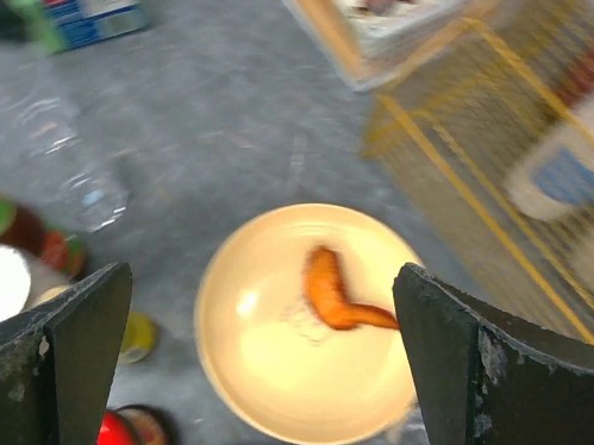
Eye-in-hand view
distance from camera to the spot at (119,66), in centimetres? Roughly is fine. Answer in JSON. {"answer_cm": 50}
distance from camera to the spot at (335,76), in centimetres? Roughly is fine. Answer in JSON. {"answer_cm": 50}
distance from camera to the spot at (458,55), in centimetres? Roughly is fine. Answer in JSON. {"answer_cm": 52}
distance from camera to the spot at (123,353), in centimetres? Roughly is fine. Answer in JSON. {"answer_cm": 35}
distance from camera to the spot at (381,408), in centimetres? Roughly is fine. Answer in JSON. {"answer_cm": 37}
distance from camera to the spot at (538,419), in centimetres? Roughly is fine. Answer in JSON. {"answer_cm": 7}
